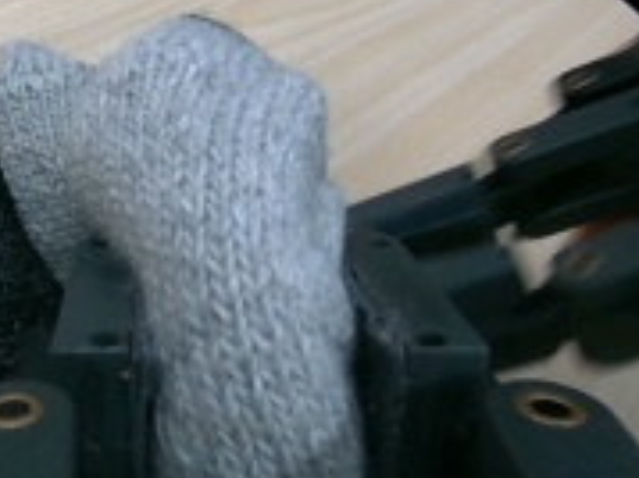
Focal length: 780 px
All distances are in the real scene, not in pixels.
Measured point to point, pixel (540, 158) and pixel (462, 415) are 9.8 cm apart.
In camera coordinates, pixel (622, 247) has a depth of 12.8 cm.
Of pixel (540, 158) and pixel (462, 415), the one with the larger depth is pixel (540, 158).
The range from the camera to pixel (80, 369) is 7.2 cm.
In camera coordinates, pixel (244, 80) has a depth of 9.1 cm.
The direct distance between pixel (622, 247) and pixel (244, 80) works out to 6.8 cm.
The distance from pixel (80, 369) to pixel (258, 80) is 4.0 cm.
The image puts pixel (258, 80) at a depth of 9.2 cm.
